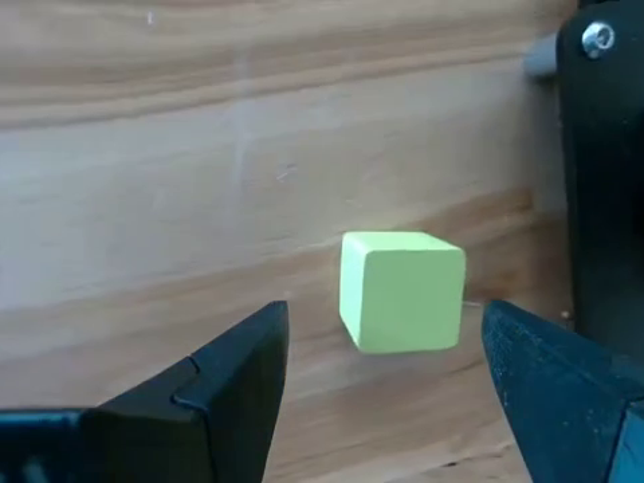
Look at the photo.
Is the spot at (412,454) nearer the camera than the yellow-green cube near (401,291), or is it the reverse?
The yellow-green cube near (401,291).

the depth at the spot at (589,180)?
13.2cm.

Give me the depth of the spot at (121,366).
14.3cm.

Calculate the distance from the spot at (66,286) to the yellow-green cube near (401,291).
10.2cm.

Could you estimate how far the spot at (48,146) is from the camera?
13.0cm.

